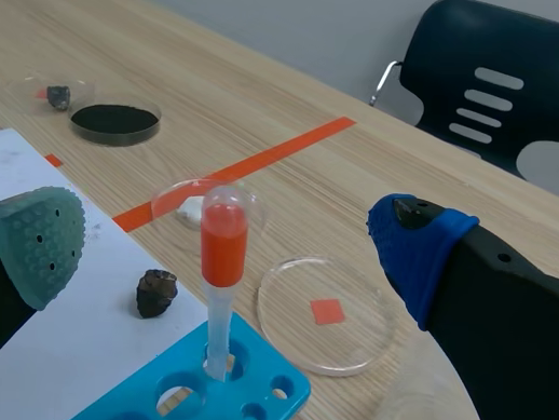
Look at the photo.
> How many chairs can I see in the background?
One
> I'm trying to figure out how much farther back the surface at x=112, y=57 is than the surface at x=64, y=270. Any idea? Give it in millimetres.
I'd say 435 millimeters.
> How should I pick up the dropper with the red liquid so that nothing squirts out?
Gently, without squeezing the bulb
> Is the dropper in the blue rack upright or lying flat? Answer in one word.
Upright
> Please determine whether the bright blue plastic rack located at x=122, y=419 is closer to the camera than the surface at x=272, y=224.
yes
